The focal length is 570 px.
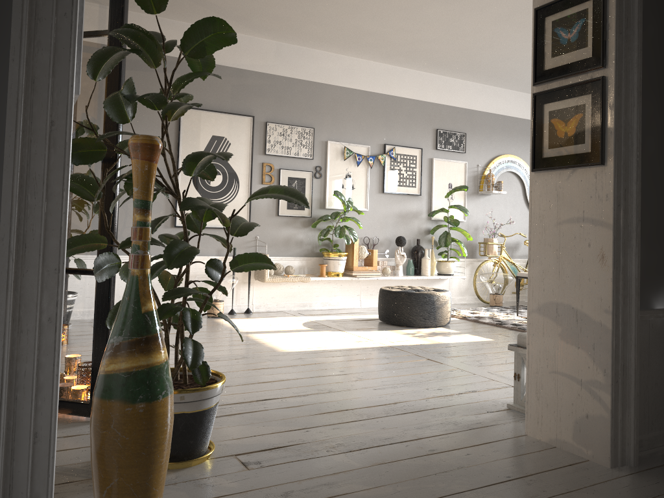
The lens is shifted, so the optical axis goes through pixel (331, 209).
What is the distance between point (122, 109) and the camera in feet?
6.70

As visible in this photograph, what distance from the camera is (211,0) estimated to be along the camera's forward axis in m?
5.34

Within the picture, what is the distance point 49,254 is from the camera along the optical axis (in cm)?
128

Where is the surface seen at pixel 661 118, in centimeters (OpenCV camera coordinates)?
(143, -40, 249)

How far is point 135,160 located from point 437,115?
6352 millimetres

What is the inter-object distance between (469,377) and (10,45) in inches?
124

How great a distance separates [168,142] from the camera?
221 centimetres

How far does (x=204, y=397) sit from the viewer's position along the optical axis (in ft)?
6.88

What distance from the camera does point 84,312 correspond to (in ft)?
8.59

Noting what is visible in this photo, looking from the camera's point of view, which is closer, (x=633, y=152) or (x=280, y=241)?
(x=633, y=152)

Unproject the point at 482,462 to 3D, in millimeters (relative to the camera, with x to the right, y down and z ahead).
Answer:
(586, 984, 2238)

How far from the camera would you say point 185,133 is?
5.87m

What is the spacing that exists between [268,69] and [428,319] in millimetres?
3199

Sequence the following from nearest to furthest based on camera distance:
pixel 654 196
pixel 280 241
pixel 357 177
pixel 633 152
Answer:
pixel 633 152, pixel 654 196, pixel 280 241, pixel 357 177

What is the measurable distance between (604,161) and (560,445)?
3.92 ft

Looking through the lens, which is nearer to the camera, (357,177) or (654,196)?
(654,196)

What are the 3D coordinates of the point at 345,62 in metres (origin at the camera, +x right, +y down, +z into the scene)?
(0.17, -1.76, 6.85)

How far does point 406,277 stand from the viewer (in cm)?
684

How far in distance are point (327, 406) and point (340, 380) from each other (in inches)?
20.2

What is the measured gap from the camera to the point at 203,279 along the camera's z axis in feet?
18.3

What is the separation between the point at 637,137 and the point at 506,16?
3576 mm

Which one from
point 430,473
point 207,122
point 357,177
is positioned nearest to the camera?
point 430,473

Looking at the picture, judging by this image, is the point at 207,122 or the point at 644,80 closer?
the point at 644,80
